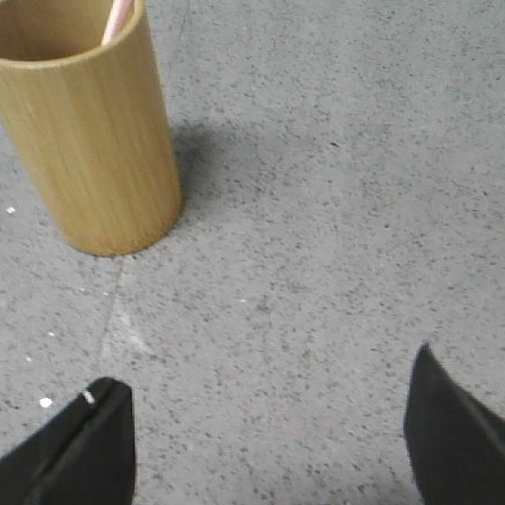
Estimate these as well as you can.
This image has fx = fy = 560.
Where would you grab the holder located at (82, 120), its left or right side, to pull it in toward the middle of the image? right
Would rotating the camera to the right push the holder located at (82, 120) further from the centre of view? yes
